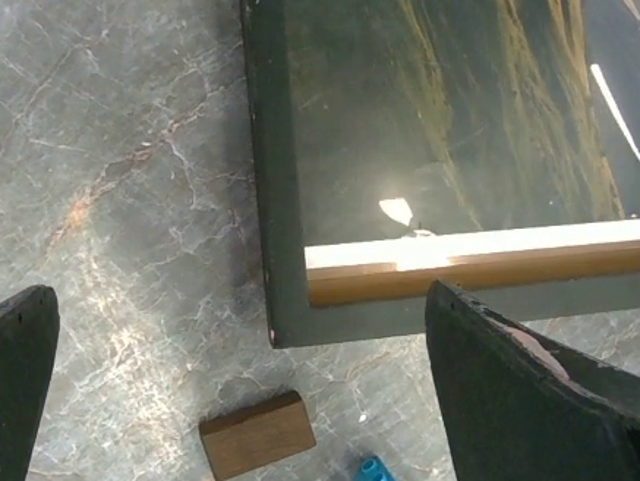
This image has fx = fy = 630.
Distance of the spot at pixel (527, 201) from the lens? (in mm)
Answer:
~378mm
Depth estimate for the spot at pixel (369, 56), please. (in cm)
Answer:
~35.0cm
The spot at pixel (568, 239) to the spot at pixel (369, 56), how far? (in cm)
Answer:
~16.0cm
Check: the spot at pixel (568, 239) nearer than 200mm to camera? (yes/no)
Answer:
no
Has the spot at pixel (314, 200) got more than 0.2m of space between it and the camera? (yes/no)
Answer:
yes
